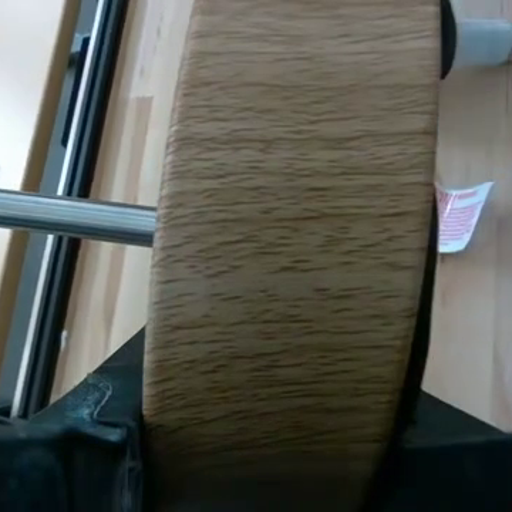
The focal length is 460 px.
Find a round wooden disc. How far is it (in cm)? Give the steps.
Pixel: (295, 212)
Endpoints: (156, 239), (424, 260)
Apparent span = sqrt((424 - 156)^2 + (260 - 239)^2) = 269 px
True span ≈ 3.8 cm
Distance from the camera = focal length * true span / apparent span = 460 * 3.8 / 269 = 6.5 cm
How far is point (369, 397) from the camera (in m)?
0.064
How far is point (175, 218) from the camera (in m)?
0.067
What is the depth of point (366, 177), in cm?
6.5
